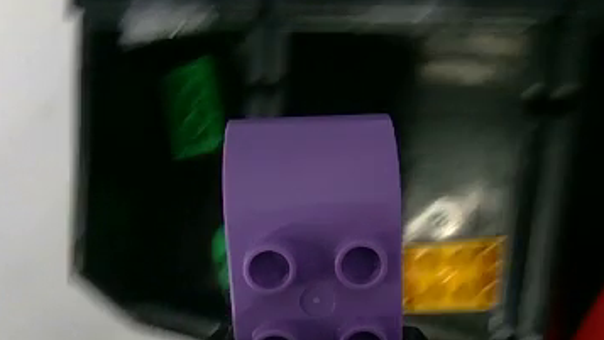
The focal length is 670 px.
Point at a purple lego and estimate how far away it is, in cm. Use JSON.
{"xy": [312, 185], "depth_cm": 11.8}
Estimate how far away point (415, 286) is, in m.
0.319
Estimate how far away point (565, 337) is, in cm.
26.3
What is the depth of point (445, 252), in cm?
31.4
